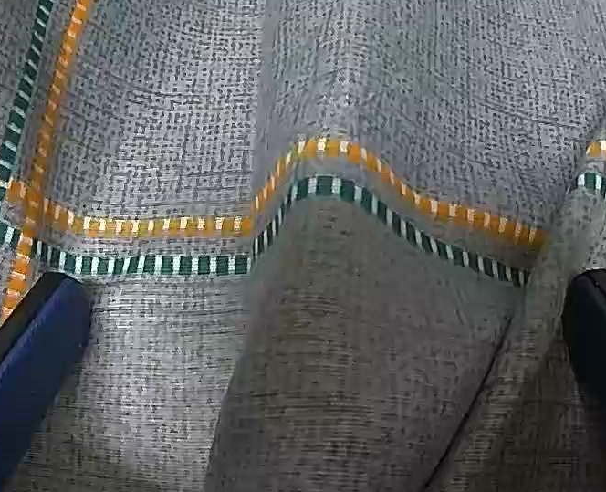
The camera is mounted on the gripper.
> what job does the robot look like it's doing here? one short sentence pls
It looks like it's handling or about to grasp a piece of fabric.
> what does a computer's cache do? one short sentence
It keeps frequently used data close by so it can be accessed faster.
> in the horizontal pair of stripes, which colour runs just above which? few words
orange above green
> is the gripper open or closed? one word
Open
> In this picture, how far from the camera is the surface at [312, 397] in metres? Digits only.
0.095
